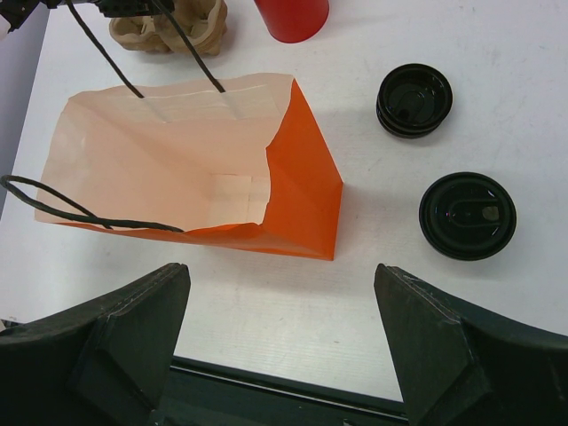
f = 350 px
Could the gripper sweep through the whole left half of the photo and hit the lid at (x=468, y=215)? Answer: no
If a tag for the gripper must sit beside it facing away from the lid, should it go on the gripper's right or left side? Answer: left
